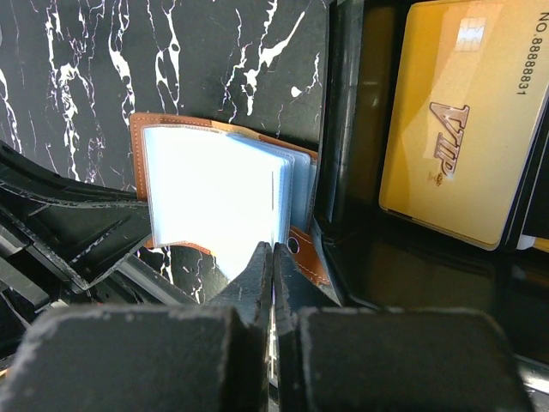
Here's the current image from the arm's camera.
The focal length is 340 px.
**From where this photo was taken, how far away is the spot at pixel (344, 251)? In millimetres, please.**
Approx. 143 mm

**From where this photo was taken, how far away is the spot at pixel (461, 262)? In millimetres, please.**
Approx. 138 mm

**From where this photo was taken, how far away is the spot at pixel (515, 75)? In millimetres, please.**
Approx. 113 mm

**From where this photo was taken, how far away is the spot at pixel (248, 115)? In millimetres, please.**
Approx. 209 mm

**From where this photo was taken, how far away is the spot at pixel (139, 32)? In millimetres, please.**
Approx. 237 mm

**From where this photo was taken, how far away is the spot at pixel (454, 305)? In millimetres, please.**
Approx. 113 mm

